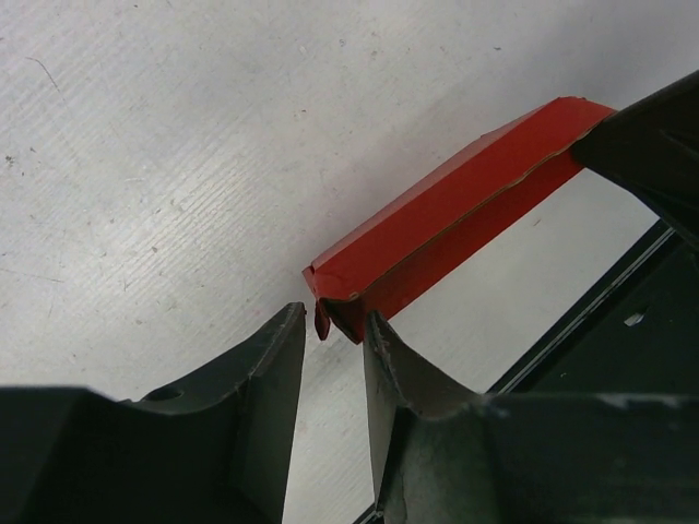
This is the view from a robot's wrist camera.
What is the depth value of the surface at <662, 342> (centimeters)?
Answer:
That's 27.5 centimeters.
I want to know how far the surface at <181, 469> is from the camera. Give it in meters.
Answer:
Estimated at 0.052 meters.
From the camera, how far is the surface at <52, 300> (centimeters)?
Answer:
It's 21.8 centimeters away.
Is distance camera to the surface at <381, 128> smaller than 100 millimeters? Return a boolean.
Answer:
False
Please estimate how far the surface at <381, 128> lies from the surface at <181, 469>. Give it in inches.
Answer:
The distance is about 8.4 inches.
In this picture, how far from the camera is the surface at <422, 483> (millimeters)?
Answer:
Depth: 49 millimeters.
